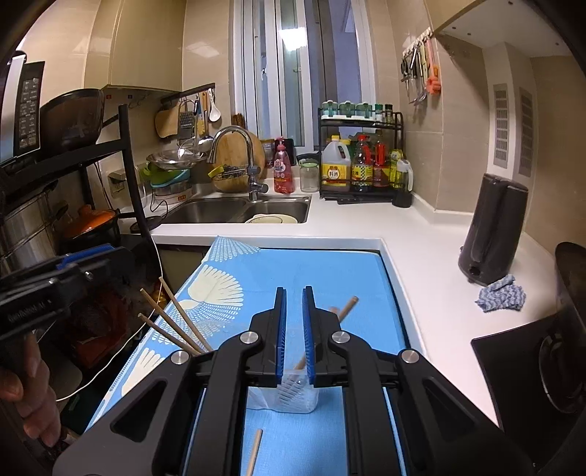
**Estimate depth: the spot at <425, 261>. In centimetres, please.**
50.9

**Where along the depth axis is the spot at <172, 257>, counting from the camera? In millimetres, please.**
785

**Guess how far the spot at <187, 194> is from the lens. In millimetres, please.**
1169

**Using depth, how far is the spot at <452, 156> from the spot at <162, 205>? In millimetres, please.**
1308

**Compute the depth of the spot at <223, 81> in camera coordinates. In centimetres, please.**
97.6

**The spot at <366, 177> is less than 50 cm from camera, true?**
No

